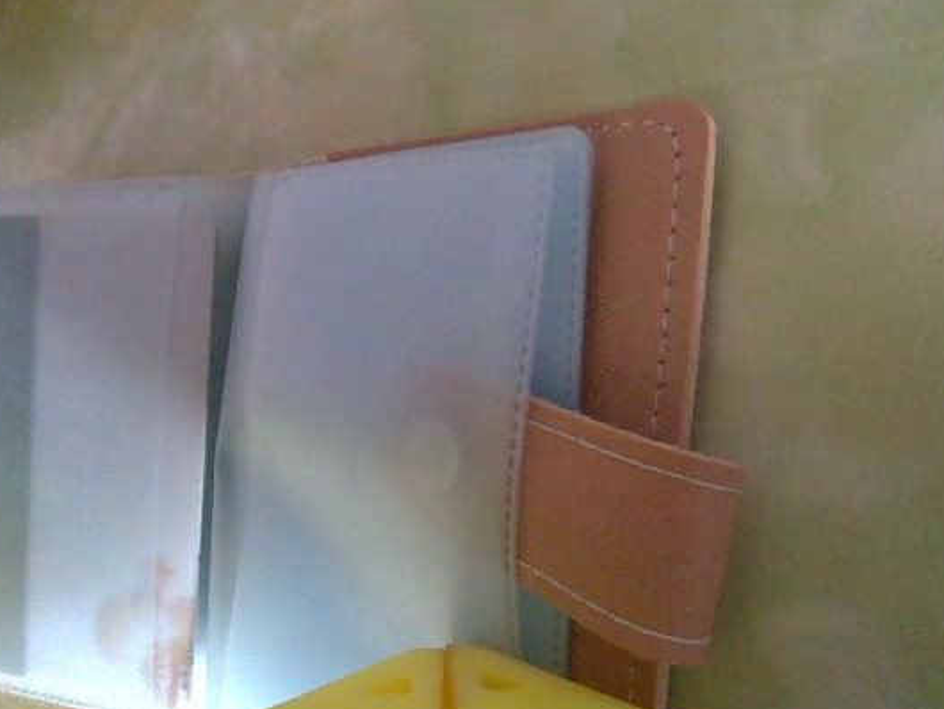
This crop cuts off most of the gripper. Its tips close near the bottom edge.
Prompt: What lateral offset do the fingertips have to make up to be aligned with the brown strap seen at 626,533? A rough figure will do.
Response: Right: 2cm

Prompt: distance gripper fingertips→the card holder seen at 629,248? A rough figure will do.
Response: 6cm

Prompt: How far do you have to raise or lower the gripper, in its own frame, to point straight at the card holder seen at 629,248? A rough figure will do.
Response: Up: 6cm

